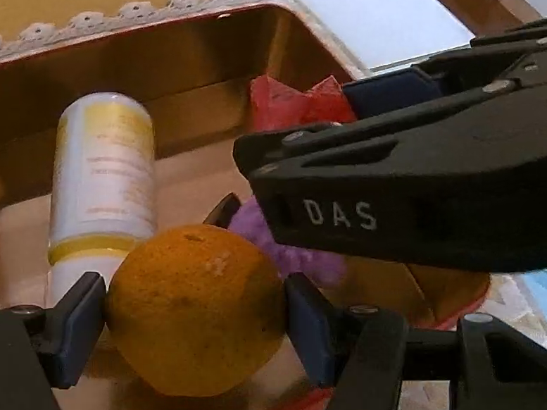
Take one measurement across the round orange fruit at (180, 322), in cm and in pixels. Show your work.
True size ≈ 4.8 cm
Edge pixels: (132, 366), (260, 251)
Size in pixels = √((260 − 132)² + (366 − 251)²) = 172 px
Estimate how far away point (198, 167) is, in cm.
28.2
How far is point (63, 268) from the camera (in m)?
0.185
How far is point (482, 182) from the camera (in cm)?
7.4
